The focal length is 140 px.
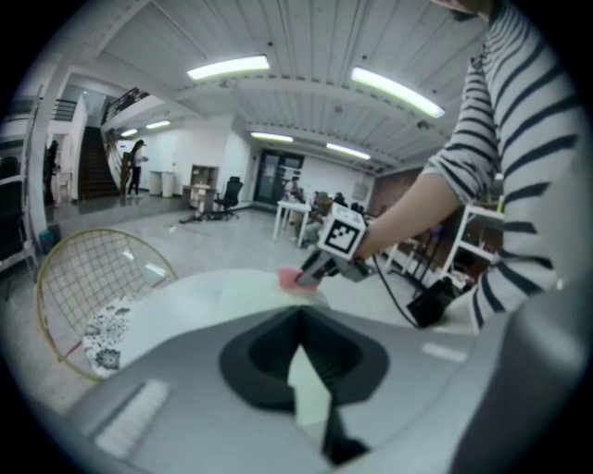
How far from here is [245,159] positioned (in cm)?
402.1

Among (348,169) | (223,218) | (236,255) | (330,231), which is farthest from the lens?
(348,169)

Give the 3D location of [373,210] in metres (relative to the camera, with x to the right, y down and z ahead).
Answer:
(2.500, -0.898, 4.203)

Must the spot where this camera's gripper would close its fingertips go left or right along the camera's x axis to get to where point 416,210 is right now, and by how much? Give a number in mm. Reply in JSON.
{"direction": "right", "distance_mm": 188}

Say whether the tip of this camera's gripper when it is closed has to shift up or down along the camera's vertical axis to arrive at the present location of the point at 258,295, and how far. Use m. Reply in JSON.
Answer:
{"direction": "down", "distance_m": 0.073}

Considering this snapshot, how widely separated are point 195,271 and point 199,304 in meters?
1.357

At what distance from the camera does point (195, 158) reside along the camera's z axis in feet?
10.001

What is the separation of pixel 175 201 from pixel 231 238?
2350mm

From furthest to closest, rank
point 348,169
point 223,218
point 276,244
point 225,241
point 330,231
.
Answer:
point 348,169 → point 223,218 → point 276,244 → point 225,241 → point 330,231

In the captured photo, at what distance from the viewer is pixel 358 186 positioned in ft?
14.842

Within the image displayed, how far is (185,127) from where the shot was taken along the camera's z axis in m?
2.791

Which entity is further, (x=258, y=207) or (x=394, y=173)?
(x=258, y=207)

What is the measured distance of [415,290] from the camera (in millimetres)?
1804

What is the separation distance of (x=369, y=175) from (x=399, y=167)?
4.156 ft

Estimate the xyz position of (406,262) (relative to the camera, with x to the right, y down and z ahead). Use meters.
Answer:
(2.277, 0.518, 2.471)

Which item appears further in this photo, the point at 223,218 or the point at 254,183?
the point at 254,183

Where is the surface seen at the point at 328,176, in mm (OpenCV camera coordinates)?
(1072, -2152, 4565)

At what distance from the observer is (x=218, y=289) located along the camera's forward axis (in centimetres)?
33.5

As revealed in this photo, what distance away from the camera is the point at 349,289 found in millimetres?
1693

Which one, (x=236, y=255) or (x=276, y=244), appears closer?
(x=236, y=255)

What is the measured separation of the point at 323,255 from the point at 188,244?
2.198 m

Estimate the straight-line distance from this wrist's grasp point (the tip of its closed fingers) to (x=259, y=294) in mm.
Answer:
213

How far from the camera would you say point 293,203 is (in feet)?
9.437

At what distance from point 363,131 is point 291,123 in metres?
1.825

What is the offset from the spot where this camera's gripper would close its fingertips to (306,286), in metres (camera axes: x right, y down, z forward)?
(0.013, 0.065, 0.217)

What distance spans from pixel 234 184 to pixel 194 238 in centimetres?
196.5

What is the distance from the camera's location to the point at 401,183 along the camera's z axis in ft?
10.129
